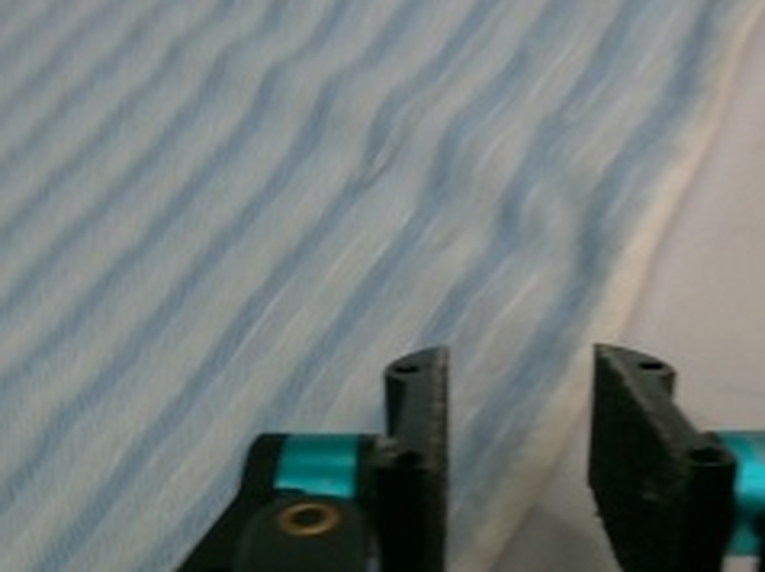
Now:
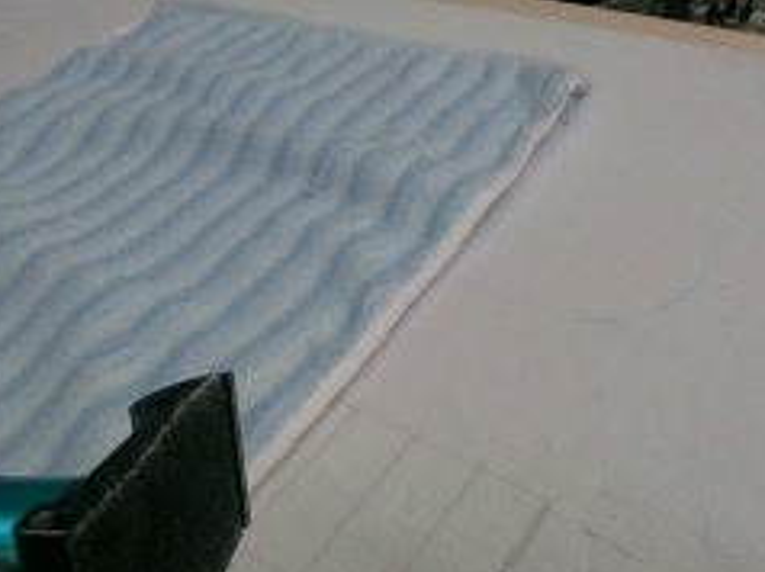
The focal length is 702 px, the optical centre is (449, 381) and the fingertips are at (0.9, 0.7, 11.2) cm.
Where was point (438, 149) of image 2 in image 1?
[574, 65]
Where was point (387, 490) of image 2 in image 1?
out of view
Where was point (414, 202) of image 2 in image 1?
[551, 200]
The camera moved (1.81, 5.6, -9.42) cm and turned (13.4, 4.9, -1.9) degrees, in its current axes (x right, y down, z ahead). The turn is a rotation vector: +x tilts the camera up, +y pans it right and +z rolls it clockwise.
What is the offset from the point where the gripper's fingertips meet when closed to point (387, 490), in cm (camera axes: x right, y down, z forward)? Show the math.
Match in image 1: out of view, so can't triangulate
Depth by eye ~ 17.1 cm
Right of the camera = (x - centre x) * depth / focal length = (387 - 449) * 17.1 / 702 = -1.5 cm
Down from the camera = (y - centre y) * depth / focal length = (490 - 381) * 17.1 / 702 = 2.7 cm
Offset = (right, down, depth) - fingertips = (-1.5, 2.7, 17.1) - (0.9, 0.7, 11.2) = (-2.4, 2.0, 5.9) cm
Between the fingers? no
